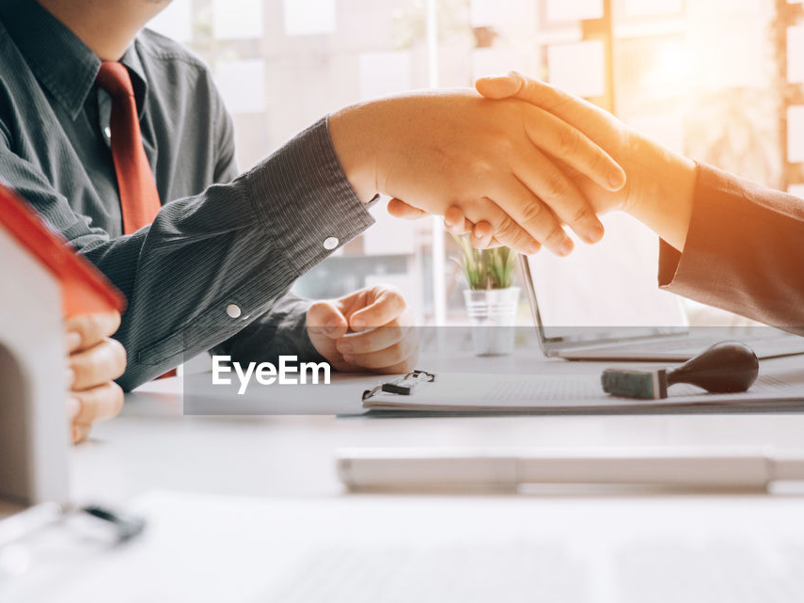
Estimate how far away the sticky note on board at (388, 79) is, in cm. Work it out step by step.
Edges: (359, 76), (412, 76)
True span ≈ 20.6 cm
Apparent span = 412 - 359 = 53 px
Focal length ≈ 810 px
Depth = focal length · true span / apparent span = 810 · 20.6 / 53 = 314.8 cm
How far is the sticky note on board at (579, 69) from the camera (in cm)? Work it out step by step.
Edges: (547, 70), (605, 70)
True span ≈ 21.2 cm
Apparent span = 605 - 547 = 58 px
Depth = focal length · true span / apparent span = 810 · 21.2 / 58 = 296.1 cm
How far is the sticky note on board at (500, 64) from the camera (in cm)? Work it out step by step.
Edges: (471, 65), (537, 59)
True span ≈ 25.0 cm
Apparent span = √((537 - 471)² + (65 - 59)²) = 66 px
Depth = focal length · true span / apparent span = 810 · 25.0 / 66 = 306.8 cm
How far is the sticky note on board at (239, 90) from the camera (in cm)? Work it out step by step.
Edges: (240, 60), (240, 114)
True span ≈ 21.5 cm
Apparent span = 114 - 60 = 54 px
Depth = focal length · true span / apparent span = 810 · 21.5 / 54 = 322.5 cm
